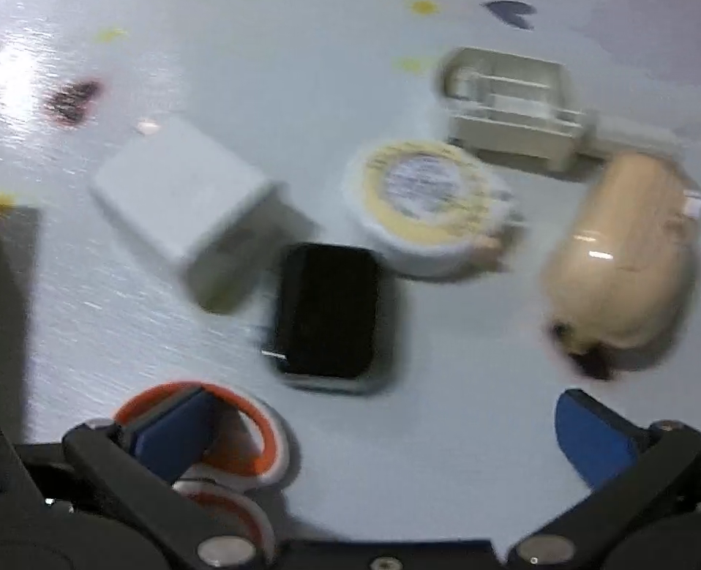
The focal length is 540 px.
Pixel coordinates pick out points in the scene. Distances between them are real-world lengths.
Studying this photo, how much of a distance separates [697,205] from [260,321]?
15.0 centimetres

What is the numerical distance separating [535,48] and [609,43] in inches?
2.04

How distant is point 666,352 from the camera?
0.558 feet

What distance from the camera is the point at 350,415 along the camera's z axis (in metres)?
0.158

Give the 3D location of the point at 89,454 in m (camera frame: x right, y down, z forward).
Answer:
(-0.043, 0.028, 0.078)

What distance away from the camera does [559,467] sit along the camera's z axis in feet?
0.495

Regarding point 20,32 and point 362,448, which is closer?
point 362,448

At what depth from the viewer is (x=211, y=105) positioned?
214 mm

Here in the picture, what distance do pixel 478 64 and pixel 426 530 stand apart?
0.580ft

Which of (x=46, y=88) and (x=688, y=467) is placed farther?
(x=46, y=88)

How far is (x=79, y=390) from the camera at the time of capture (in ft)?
0.511

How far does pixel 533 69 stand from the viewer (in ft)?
0.673

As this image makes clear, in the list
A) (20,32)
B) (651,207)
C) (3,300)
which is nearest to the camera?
(651,207)

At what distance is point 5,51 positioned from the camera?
233 millimetres

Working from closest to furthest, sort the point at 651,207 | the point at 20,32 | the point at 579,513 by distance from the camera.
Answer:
the point at 579,513 < the point at 651,207 < the point at 20,32

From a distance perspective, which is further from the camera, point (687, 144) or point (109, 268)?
point (687, 144)

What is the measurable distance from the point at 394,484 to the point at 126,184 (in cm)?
12.2

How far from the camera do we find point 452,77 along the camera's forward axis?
20.6 centimetres

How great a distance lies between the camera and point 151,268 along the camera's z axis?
176 millimetres

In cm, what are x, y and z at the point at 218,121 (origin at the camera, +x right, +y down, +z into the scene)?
(-5.4, -6.6, 21.0)

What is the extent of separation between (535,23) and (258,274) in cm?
20.3

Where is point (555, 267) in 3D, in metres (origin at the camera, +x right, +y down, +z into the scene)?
(0.062, -0.005, 0.157)

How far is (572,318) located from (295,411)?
0.087m
